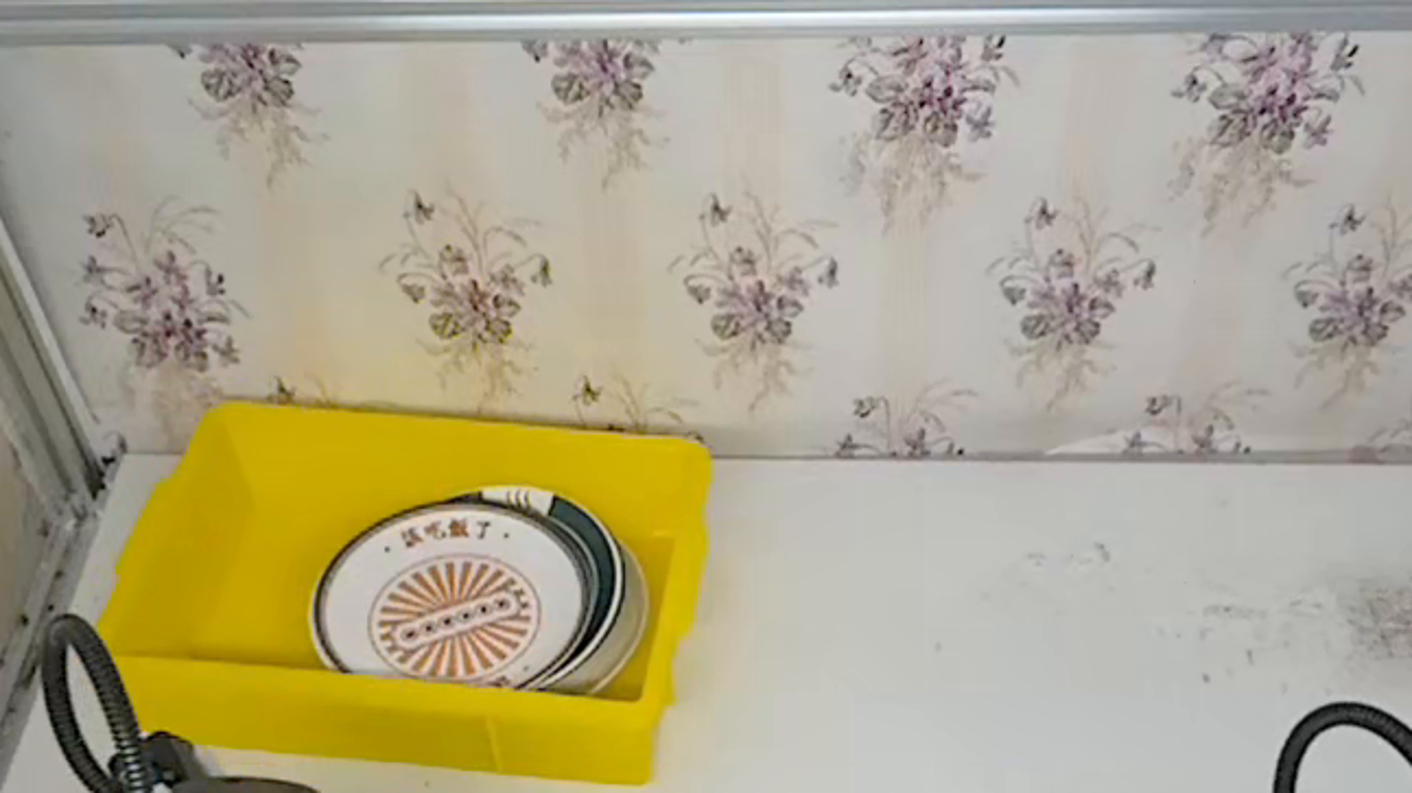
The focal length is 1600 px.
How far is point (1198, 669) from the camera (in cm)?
112.2
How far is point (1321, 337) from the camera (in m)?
1.225
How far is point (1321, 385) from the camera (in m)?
1.258
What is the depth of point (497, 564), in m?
1.101
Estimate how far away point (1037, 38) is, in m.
1.059
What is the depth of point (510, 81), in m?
1.077
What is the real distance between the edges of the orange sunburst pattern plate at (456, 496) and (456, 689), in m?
0.149
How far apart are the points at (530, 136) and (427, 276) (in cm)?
14.0
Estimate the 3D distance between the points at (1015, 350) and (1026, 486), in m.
0.105
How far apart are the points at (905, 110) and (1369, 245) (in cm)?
36.1
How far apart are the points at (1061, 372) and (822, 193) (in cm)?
24.1
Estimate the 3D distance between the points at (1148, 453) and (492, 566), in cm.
53.6
